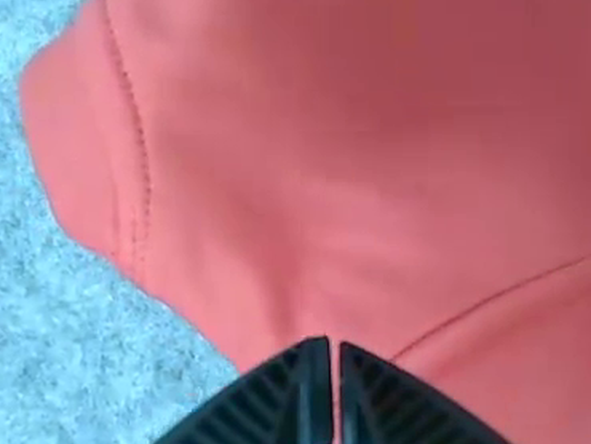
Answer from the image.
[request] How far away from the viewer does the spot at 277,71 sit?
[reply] 17.7 cm
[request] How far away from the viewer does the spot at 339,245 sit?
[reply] 18.4 cm
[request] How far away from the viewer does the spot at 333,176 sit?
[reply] 18.0 cm
